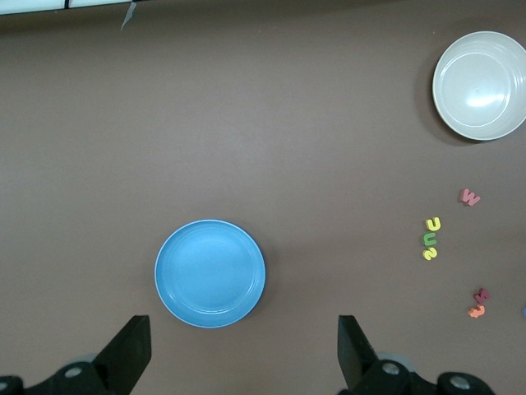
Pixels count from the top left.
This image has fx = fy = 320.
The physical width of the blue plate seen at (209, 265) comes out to 199 mm.
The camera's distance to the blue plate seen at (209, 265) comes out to 591 mm.
